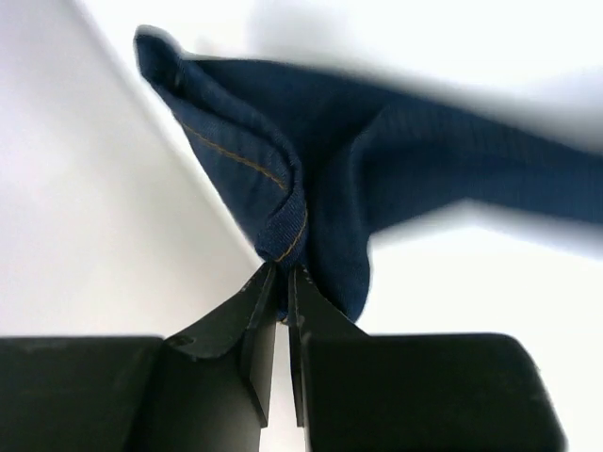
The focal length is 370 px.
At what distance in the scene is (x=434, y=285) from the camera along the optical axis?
22.3 centimetres

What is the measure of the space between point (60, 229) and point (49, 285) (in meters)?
0.039

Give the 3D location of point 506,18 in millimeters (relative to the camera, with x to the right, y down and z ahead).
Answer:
(73, -74, 126)

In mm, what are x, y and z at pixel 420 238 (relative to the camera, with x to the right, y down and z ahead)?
(70, 4, 204)

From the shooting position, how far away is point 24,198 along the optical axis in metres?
0.239

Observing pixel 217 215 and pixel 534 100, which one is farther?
pixel 217 215

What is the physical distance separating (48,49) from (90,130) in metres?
0.056

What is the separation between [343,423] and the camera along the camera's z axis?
29mm

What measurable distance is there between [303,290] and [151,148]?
23.5 cm

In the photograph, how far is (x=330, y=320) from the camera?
0.281 ft

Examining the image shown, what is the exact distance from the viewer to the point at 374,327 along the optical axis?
0.280 metres

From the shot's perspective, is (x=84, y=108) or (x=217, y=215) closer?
(x=84, y=108)

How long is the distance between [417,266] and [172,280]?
203mm

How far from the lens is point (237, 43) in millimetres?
179

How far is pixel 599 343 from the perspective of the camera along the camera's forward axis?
19.4cm

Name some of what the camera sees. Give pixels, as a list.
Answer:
- trousers (424,179)

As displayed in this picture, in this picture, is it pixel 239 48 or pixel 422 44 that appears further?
pixel 239 48

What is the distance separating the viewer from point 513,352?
0.033 m
